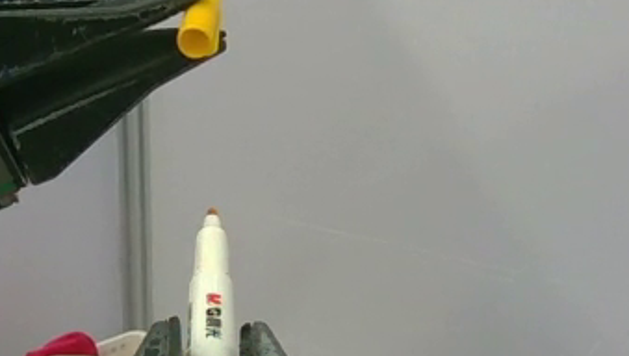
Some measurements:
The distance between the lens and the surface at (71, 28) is 25.1cm.
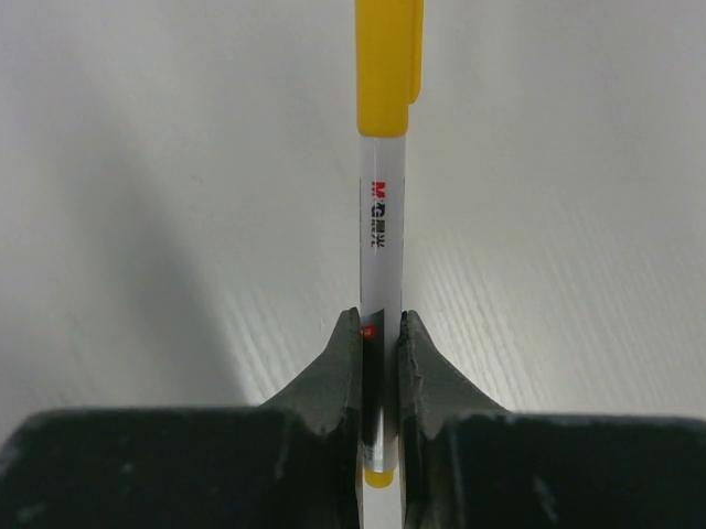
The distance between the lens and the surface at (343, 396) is 8.2cm.
